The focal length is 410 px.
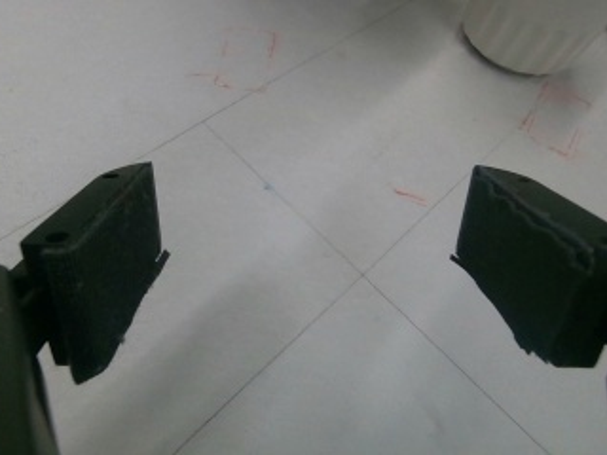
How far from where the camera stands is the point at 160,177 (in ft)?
0.517

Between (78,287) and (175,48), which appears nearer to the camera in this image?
(78,287)

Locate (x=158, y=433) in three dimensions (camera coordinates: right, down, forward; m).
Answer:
(-0.041, 0.058, 0.114)

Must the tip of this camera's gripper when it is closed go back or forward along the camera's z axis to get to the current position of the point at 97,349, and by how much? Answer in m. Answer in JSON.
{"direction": "back", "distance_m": 0.034}

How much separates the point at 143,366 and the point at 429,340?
0.304 feet

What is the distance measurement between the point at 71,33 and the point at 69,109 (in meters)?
0.050

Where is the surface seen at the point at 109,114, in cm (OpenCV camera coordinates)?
(-8.2, -4.7, 16.8)

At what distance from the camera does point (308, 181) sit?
16.6cm

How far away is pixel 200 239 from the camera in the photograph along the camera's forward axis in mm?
146

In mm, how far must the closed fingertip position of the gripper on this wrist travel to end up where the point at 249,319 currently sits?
47

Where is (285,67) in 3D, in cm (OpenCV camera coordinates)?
(-0.9, -7.7, 19.6)

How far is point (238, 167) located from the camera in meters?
0.164

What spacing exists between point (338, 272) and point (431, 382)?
46 millimetres

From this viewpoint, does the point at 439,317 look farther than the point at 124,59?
No

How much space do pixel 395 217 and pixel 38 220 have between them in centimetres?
13.1

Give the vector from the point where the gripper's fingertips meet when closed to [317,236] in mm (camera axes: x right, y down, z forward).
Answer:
(6, 8, 46)

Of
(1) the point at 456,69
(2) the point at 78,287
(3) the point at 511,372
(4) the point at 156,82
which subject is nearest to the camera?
(2) the point at 78,287

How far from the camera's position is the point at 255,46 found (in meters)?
0.201

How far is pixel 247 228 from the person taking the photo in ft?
0.497

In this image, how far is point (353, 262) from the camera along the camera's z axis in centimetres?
15.1

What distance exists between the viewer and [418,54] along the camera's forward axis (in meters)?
0.214

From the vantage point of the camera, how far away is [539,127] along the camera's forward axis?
0.648ft

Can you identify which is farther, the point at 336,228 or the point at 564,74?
the point at 564,74

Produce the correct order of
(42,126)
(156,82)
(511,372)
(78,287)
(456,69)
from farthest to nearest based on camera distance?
(456,69)
(156,82)
(42,126)
(511,372)
(78,287)

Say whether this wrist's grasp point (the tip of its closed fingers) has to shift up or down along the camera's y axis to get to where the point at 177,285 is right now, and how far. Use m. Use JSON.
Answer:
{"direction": "down", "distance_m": 0.024}

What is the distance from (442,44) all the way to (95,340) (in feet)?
0.718

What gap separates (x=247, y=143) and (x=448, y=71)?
0.371 ft
